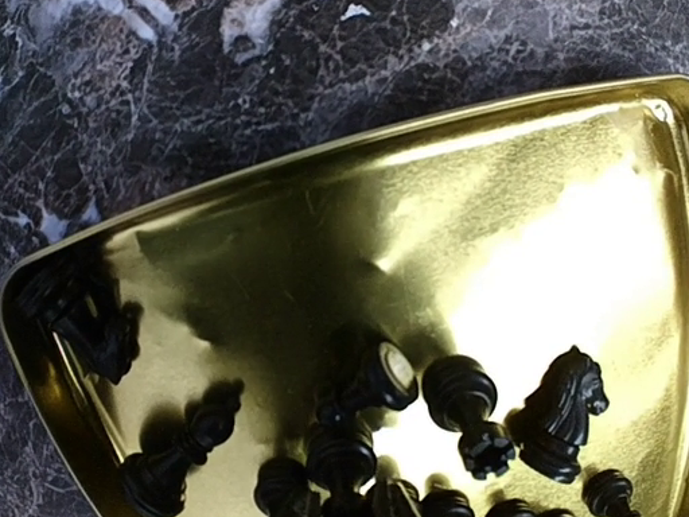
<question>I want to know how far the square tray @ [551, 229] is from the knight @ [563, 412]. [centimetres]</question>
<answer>4.5 cm</answer>
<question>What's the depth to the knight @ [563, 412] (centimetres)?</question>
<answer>10.2 cm</answer>
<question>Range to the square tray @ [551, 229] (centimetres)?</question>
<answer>9.9 cm</answer>
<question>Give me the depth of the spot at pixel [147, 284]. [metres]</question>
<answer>0.098 m</answer>
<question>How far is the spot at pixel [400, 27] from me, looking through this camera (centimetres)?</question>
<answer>8.9 cm</answer>
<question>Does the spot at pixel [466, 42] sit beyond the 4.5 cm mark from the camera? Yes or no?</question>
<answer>yes</answer>
